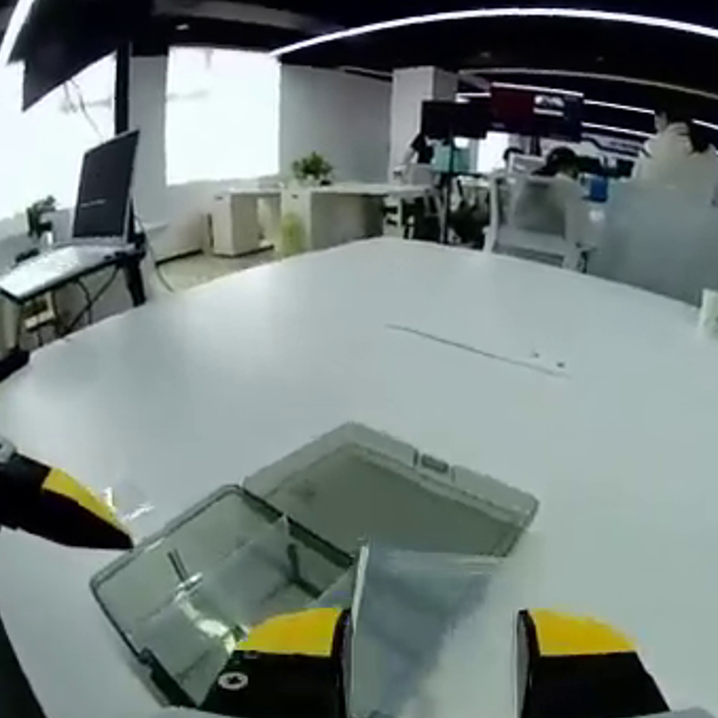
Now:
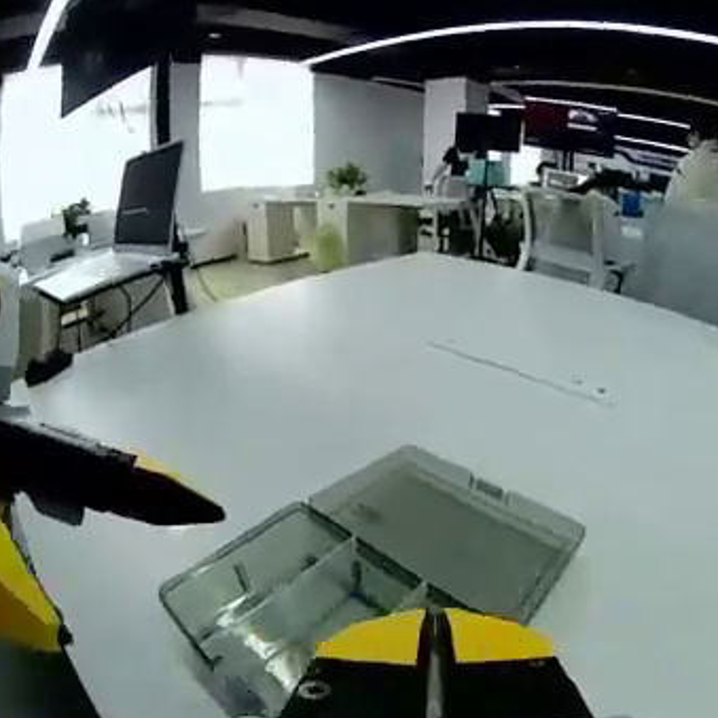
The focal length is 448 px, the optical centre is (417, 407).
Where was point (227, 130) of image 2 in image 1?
[193, 122]
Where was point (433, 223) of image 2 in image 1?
[397, 211]
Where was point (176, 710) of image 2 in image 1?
[111, 701]
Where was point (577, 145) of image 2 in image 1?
[543, 130]
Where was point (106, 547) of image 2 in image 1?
hidden
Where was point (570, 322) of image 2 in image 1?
[531, 301]
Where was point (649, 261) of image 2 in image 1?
[612, 242]
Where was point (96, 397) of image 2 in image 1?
[53, 393]
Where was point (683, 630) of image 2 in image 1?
[649, 612]
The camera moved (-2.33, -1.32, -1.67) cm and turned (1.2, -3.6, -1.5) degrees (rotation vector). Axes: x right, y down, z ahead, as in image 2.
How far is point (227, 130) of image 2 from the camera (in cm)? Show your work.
In image 1: (193, 122)
Lens distortion: too large to triangulate
Estimated depth ≈ 388.9 cm
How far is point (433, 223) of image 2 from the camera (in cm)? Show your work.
In image 1: (397, 211)
Lens distortion: too large to triangulate
Estimated depth ≈ 422.1 cm
